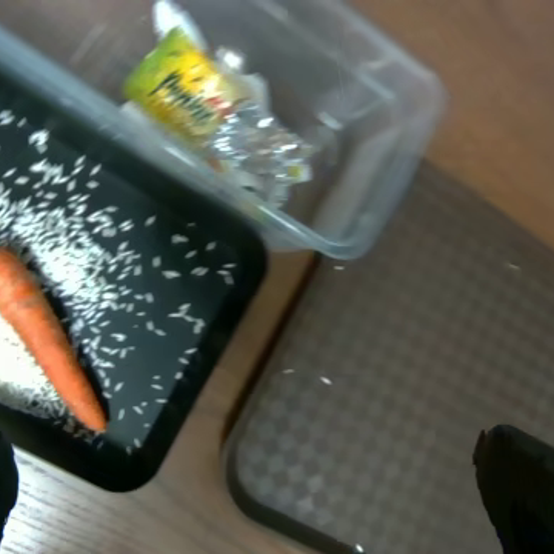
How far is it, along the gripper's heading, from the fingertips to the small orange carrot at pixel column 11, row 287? 198 mm.
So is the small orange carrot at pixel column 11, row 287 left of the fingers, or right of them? Left.
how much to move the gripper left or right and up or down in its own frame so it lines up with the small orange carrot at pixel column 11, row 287 139 mm left and 65 mm down.
